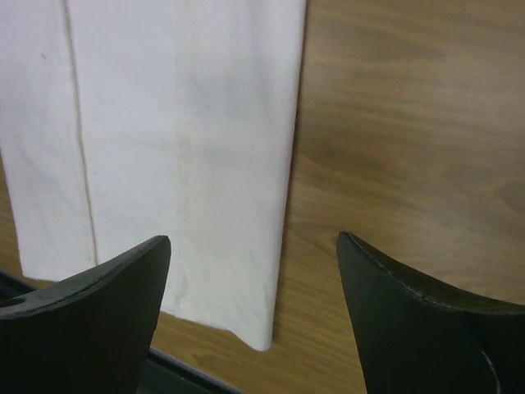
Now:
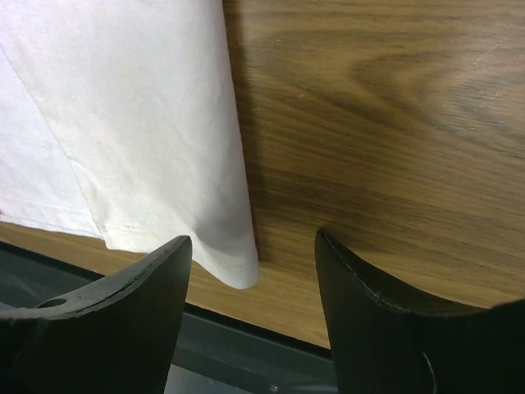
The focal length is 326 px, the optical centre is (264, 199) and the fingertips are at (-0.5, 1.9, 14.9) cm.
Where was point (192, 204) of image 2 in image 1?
[244, 291]
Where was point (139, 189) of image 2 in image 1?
[214, 279]
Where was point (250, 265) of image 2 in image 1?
[268, 335]
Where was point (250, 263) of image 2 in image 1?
[268, 333]
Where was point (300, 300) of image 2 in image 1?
[290, 372]
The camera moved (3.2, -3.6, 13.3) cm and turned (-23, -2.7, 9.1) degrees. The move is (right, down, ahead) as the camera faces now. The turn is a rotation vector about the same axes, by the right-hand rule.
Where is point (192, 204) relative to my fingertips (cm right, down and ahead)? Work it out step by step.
Same point in image 1: (244, 291)
Lens distortion: small
Corrected for the turn = (244, 291) rotated by (23, 2.7, -9.1) degrees = (264, 159)
Shift in x = 264 − 192 = 72 px
Pixels from centre = 264 − 264 = 0 px
Depth = (focal length × move right − pixels from centre × move ahead) / shift = (326 × 3.2 − 0 × 13.3) / 72 = (1043.2 − 0) / 72 = 1043.2 / 72 = 14.5 cm
Right of the camera = (x − centre x) × depth / focal length = (192 − 264) × 14.5 / 326 = -3.2 cm
Down from the camera = (y − centre y) × depth / focal length = (204 − 199) × 14.5 / 326 = 0.2 cm
From the fingertips = (right, down, depth) − fingertips = (-3.2, 0.2, 14.5) − (-0.5, 1.9, 14.9) = (-2.7, -1.7, -0.4) cm
Is that point where the fingertips would close? maybe
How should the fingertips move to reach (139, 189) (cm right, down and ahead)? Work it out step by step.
Same point in image 1: (214, 279)
Lens distortion: small
Corrected for the turn = (214, 279) rotated by (23, 2.7, -9.1) degrees = (233, 152)
Shift in x = 233 − 139 = 94 px
Pixels from centre = 233 − 264 = -31 px
Depth = (focal length × move right − pixels from centre × move ahead) / shift = (326 × 3.2 − (-31) × 13.3) / 94 = (1043.2 − (-412.3)) / 94 = 1455.5 / 94 = 15.5 cm
Right of the camera = (x − centre x) × depth / focal length = (139 − 264) × 15.5 / 326 = -5.9 cm
Down from the camera = (y − centre y) × depth / focal length = (189 − 199) × 15.5 / 326 = -0.5 cm
From the fingertips = (right, down, depth) − fingertips = (-5.9, -0.5, 15.5) − (-0.5, 1.9, 14.9) = (-5.4, -2.4, 0.6) cm
Is that point where the fingertips would close? no
